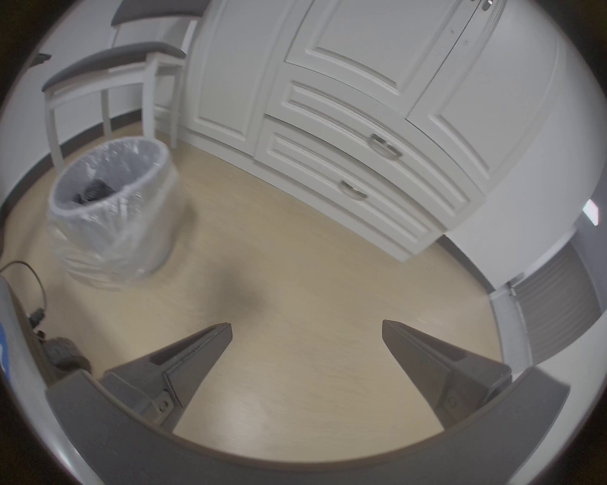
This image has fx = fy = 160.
### Estimate the distance from the camera to the point at [300, 116]. Round it.
17 in

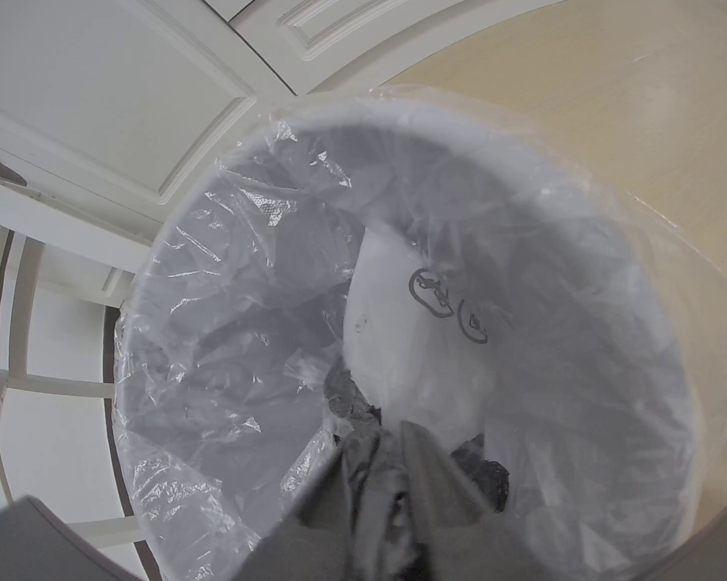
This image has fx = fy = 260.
### Estimate the distance from the camera to the point at [235, 210]. Round it.
5 in

